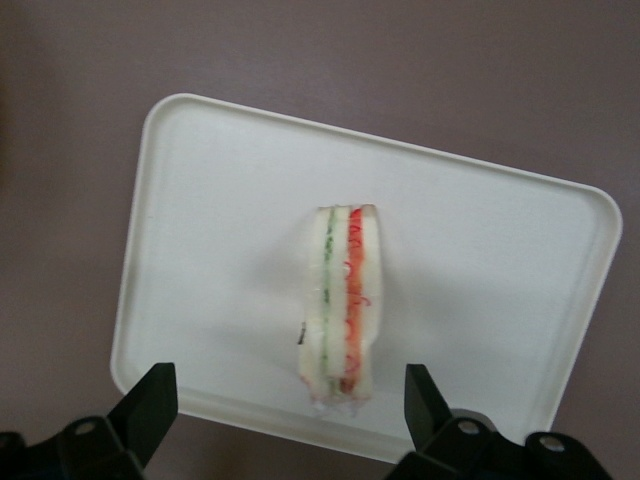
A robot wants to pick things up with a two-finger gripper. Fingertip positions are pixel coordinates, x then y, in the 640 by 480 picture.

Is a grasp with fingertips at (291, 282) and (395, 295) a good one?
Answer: Yes

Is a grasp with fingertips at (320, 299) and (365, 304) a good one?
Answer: No

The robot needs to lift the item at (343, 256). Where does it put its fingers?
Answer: [[291, 297], [395, 306]]

